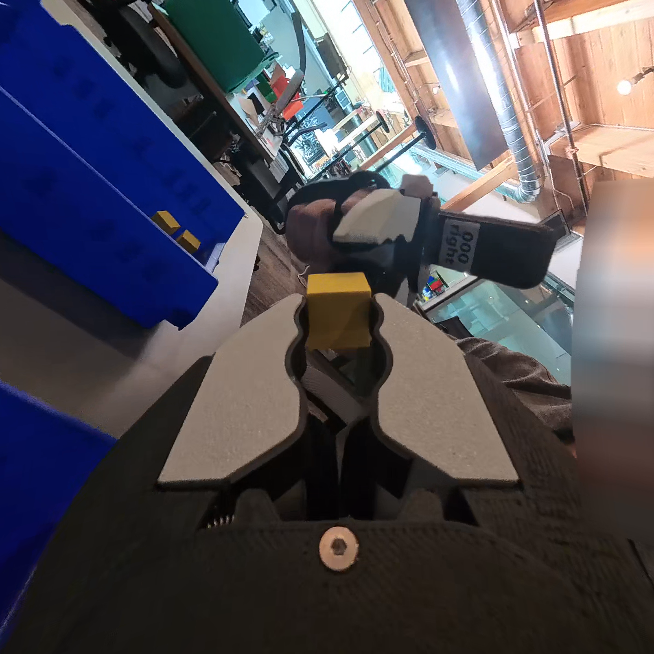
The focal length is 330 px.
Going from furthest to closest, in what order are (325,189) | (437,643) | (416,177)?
1. (325,189)
2. (416,177)
3. (437,643)

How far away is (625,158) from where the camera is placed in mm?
2837

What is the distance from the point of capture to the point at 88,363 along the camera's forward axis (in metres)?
0.274

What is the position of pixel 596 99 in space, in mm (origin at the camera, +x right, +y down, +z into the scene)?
(2761, -2312, 3164)

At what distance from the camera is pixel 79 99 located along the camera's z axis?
37.8 centimetres

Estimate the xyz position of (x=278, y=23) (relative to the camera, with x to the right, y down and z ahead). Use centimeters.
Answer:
(-64.6, -429.1, 462.2)

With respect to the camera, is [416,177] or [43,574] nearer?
[43,574]

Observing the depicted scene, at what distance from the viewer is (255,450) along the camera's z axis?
2.72 inches

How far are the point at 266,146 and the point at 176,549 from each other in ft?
6.749

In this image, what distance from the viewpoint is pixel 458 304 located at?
459.7 cm

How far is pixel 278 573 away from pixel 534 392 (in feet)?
1.336

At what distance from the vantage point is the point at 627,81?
2.534m

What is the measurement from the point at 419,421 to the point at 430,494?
0.056 feet

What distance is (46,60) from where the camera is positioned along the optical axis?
1.173 ft

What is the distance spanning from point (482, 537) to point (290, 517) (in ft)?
1.201

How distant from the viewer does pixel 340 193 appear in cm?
22.7

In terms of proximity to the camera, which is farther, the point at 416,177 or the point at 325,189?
the point at 325,189

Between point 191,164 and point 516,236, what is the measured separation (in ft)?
1.305

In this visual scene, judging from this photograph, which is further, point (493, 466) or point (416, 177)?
point (416, 177)

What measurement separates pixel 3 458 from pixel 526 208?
18.062 feet

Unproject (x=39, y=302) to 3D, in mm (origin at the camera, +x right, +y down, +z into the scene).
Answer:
(-224, -19, 269)

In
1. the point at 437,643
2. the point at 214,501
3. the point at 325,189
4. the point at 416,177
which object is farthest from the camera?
the point at 325,189

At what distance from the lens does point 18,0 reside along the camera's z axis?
1.053ft
